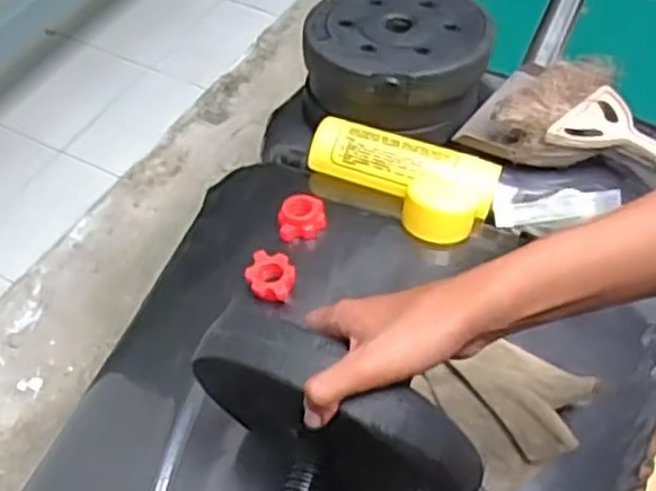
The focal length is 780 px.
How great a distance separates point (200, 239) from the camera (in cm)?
75.6

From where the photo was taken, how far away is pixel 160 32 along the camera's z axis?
228.0cm

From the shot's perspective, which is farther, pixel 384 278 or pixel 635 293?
pixel 384 278

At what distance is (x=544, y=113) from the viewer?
78.3cm

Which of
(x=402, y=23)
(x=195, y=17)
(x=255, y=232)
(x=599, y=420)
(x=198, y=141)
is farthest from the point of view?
(x=195, y=17)

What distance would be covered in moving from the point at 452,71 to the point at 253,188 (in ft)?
0.712

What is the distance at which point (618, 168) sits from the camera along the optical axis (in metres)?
0.807

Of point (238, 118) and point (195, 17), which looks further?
point (195, 17)

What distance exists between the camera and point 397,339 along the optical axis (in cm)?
39.9

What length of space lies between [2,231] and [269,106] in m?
0.767

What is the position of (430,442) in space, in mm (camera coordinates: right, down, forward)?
(54, 106, 424)

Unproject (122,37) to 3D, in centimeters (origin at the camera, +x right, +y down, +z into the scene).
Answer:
(-60.2, -60.6, 227.6)

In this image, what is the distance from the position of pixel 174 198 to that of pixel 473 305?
4.000ft

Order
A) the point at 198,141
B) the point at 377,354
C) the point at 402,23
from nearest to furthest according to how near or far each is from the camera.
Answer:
the point at 377,354
the point at 402,23
the point at 198,141

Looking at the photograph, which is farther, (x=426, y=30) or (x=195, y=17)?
(x=195, y=17)

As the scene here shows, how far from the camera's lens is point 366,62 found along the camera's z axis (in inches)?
30.32

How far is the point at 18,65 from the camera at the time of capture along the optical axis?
2151 millimetres

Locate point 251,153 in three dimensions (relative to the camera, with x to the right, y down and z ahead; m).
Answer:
(-0.162, -0.193, 1.651)

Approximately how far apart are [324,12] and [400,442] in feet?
1.763

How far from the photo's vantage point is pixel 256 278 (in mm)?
662

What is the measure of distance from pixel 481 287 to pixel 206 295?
362 mm

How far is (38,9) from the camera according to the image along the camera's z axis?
7.085ft

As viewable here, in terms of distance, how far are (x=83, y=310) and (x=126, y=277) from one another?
99mm
